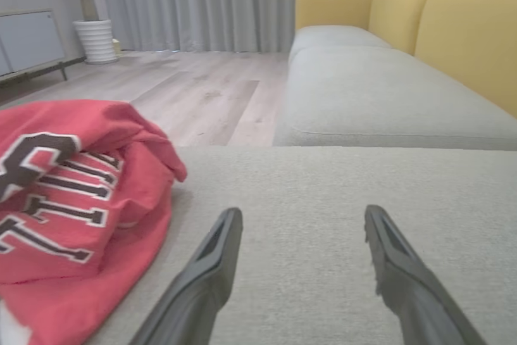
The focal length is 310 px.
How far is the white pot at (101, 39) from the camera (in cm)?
273.2
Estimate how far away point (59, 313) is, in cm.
19.5
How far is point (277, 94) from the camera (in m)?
2.060
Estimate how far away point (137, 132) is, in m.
0.288
